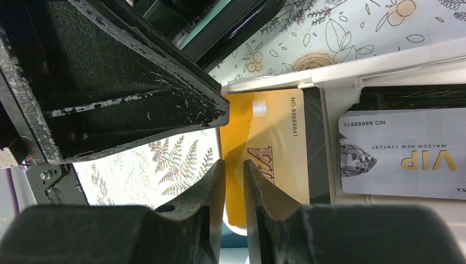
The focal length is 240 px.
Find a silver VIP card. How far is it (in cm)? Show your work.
Pixel: (403, 147)
Endpoints: (402, 111), (402, 195)
Span in the image = 195 - 111 = 84 px
Actual span ≈ 5.4 cm
Depth = focal length · actual span / span in the image = 240 · 5.4 / 84 = 15.4 cm
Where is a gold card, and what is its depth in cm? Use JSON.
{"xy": [262, 135], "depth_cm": 15.1}
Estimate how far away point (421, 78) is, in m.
0.156
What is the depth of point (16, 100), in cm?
8.4
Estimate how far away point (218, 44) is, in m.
0.157
